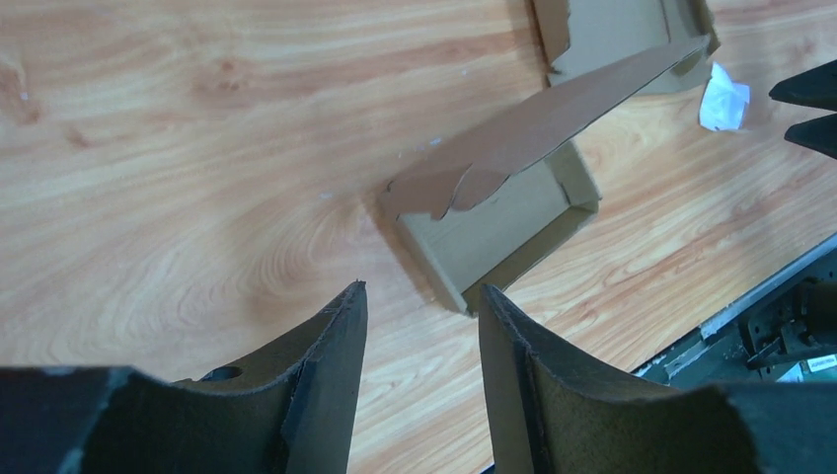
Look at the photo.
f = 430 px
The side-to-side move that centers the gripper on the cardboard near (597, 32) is 13.6 cm to the right.
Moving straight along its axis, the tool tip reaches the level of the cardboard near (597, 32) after 25.9 cm.
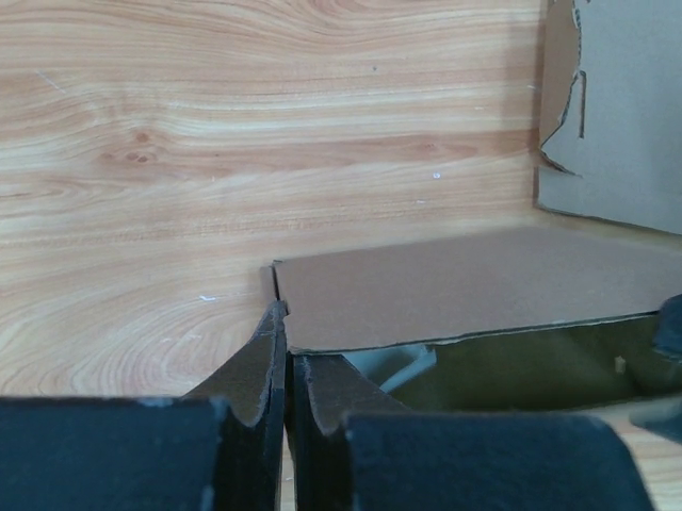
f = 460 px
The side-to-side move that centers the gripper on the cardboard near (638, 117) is 18.2 cm to the right.
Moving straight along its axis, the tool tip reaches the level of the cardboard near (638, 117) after 12.9 cm.
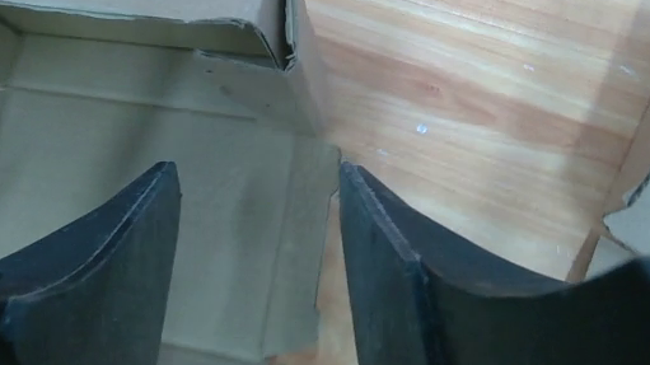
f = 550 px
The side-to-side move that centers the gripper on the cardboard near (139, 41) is 4.2 cm to the left.
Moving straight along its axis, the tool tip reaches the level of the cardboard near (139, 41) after 8.1 cm.
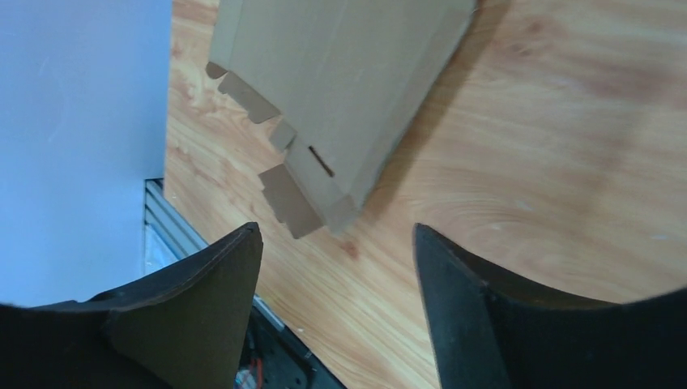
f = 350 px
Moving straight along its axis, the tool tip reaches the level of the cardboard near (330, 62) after 15.2 cm.
